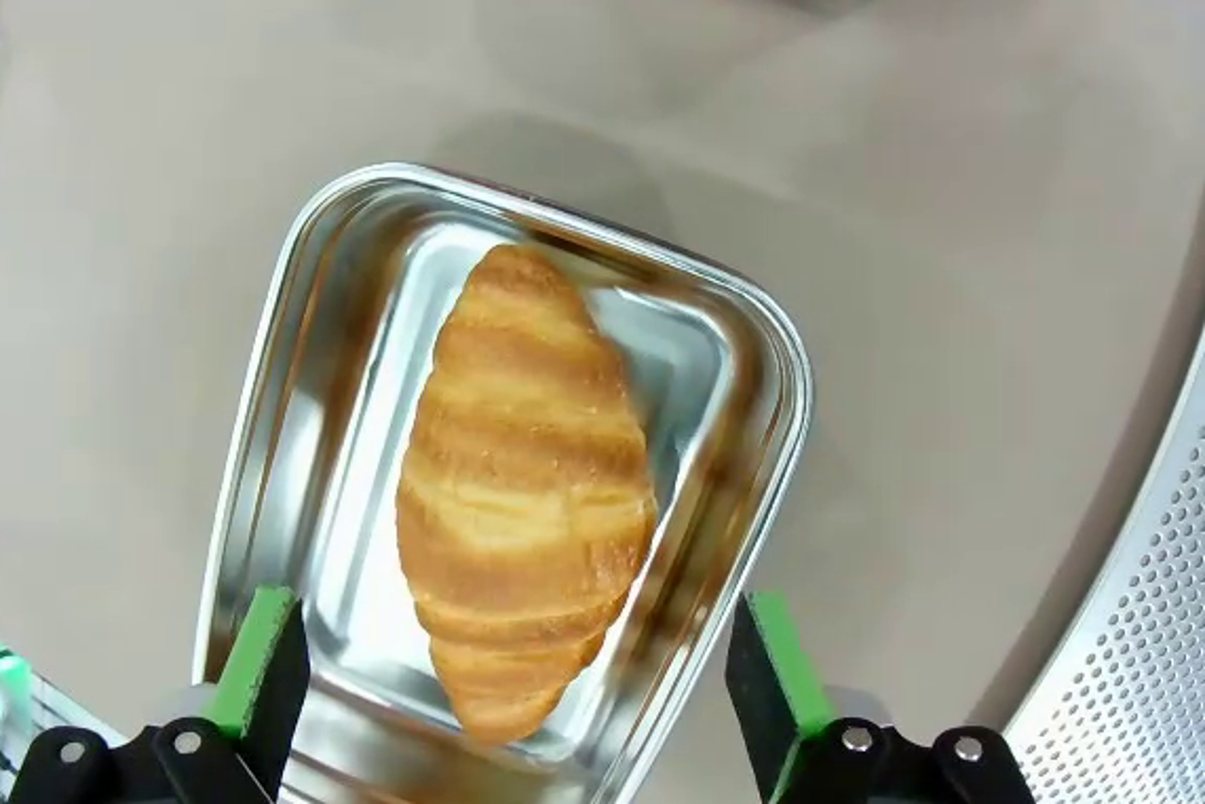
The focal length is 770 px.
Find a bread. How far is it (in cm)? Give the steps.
Location: (524, 488)
Endpoints: (402, 466), (651, 537)
Size in the image = sqrt((651 - 402)^2 + (537 - 466)^2) = 259 px
Real size ≈ 6.7 cm
Depth = focal length * real size / size in the image = 770 * 6.7 / 259 = 19.9 cm
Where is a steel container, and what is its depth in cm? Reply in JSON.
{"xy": [277, 475], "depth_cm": 20.4}
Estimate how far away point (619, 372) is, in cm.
19.9
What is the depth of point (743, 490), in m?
0.204
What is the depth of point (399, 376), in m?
0.225
